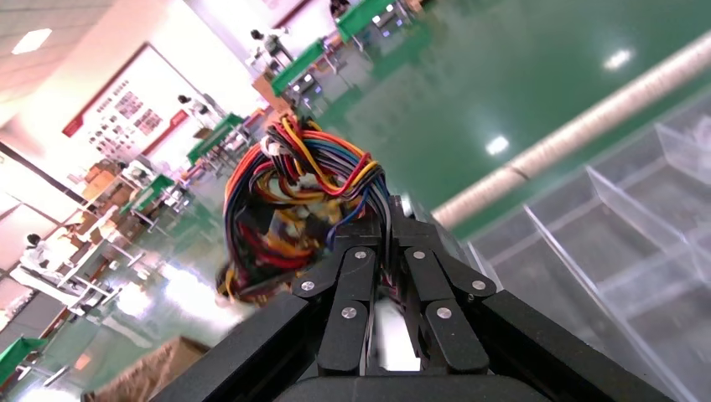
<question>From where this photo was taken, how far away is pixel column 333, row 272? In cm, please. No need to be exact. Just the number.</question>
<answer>11</answer>
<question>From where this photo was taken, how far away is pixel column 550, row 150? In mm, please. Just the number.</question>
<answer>394</answer>
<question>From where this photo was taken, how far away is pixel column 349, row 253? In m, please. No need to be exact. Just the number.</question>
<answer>0.12</answer>
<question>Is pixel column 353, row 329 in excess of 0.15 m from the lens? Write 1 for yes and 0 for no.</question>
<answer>0</answer>
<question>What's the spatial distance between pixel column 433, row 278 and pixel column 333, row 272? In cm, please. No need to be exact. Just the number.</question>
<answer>3</answer>
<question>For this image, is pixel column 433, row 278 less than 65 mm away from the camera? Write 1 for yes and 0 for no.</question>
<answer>0</answer>
